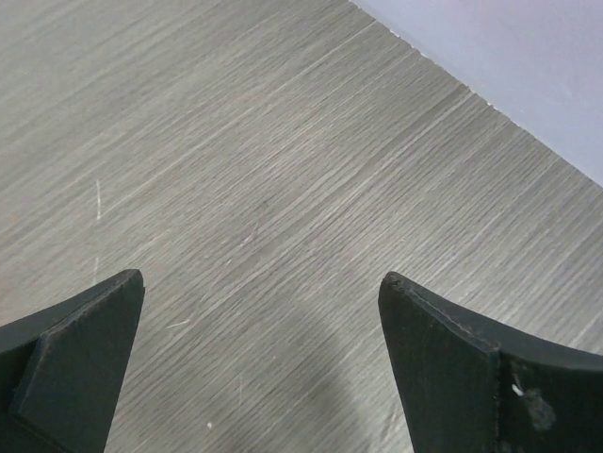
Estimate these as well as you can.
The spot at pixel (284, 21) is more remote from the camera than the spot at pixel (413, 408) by 0.19 m.
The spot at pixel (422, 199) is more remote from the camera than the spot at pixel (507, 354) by 0.17 m.
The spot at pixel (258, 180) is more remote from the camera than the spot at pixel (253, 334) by 0.04 m.
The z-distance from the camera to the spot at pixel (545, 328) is 0.22 m.
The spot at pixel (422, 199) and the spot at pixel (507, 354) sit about 0.18 m from each other.
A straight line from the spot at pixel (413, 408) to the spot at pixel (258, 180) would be 0.16 m long.
